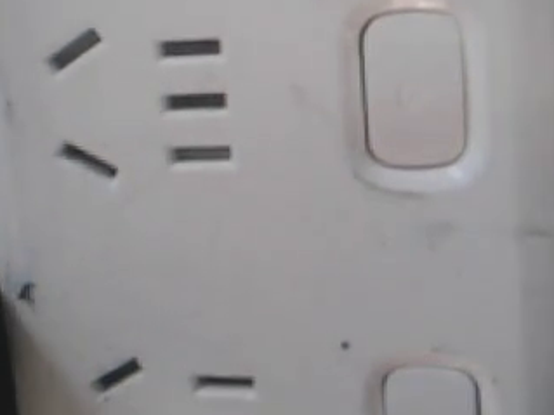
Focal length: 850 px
> What depth would a depth sensor at the camera report for the power strip at column 250, row 209?
0.092m
> Determine whether pixel column 481, row 98 is located at a distance greater than 0.19m from the camera.
no
> Compute the depth of pixel column 290, row 351 in camera coordinates.
0.096m
